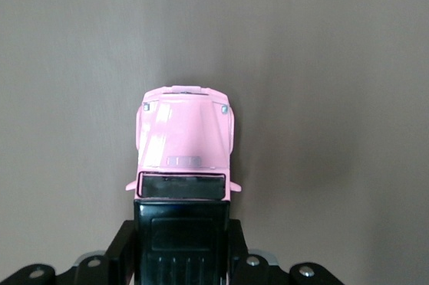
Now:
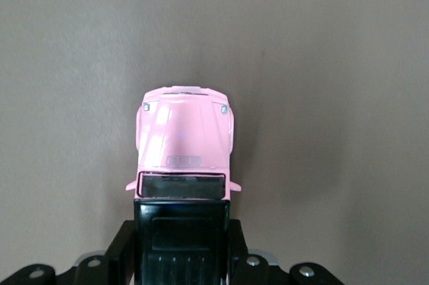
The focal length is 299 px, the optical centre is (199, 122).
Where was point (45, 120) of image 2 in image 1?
[88, 62]
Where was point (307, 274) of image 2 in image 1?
on the gripper
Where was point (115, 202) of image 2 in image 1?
hidden
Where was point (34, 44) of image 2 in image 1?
out of view
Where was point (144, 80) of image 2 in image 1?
[178, 25]
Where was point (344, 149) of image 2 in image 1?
[368, 94]
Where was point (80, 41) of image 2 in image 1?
out of view
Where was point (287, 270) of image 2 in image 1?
on the gripper
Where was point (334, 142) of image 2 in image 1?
[357, 86]
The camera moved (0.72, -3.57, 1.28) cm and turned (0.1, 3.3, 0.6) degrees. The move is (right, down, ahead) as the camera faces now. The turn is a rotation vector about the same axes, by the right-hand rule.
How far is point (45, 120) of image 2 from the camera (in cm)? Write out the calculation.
Match in image 1: (88, 62)
Lens distortion: small
Without the rotation = (88, 62) rotated by (-0.1, -3.3, -0.6) degrees = (67, 62)
Shift in y = 62 − 120 = -58 px
Pixels from centre = 62 − 122 = -60 px
Depth = (focal length × move down − pixels from centre × move ahead) ÷ shift = (299 × (-3.57) − (-60) × 1.28) ÷ (-58) = (-1067.43 − (-76.8)) ÷ (-58) = -990.63 ÷ (-58) = 17.1 cm
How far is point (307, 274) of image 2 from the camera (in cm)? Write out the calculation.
Match in image 1: it moves with the camera, so can't triangulate
Depth by eye ≈ 10.4 cm
